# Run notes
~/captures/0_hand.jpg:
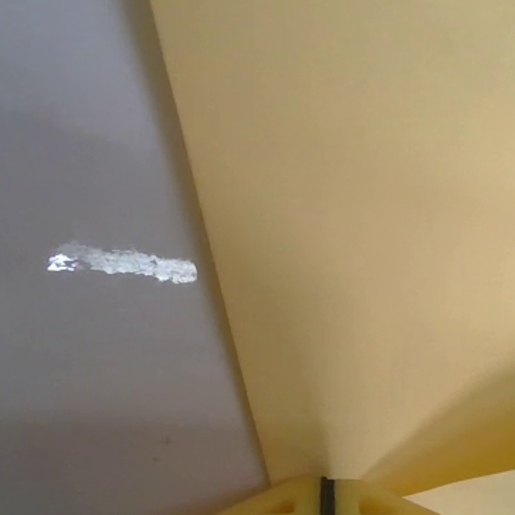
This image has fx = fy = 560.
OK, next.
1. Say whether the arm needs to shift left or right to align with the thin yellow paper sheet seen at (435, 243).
right
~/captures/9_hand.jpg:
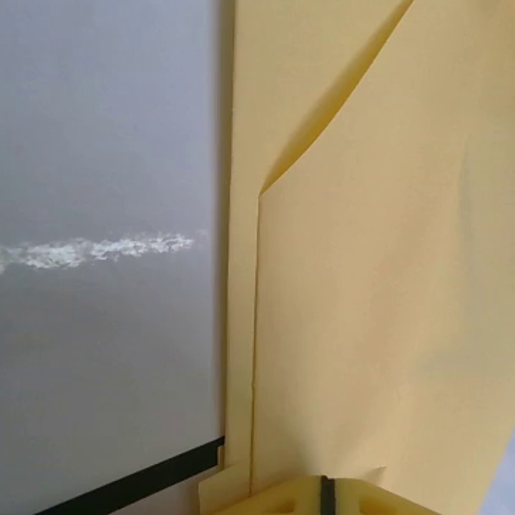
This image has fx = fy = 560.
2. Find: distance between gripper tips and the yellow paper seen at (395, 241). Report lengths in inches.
around 1.9 inches
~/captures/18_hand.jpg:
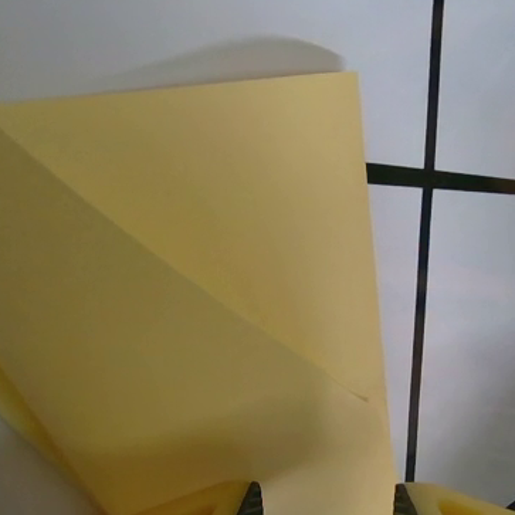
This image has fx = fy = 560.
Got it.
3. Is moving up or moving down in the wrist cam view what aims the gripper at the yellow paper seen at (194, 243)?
up
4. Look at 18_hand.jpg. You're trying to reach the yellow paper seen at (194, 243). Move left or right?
left
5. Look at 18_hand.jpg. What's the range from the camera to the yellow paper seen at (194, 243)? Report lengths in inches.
around 3.3 inches
